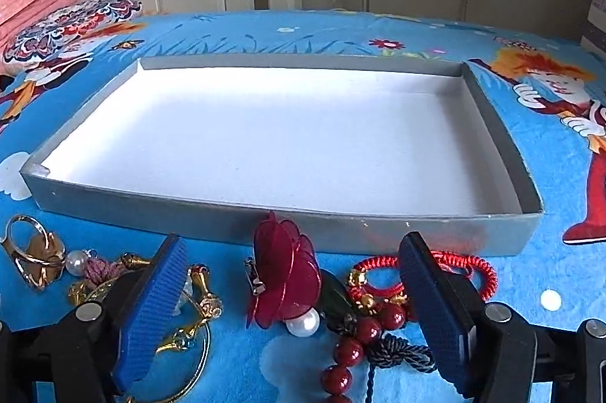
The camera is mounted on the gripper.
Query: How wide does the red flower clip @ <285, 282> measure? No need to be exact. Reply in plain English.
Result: Around 24 millimeters across.
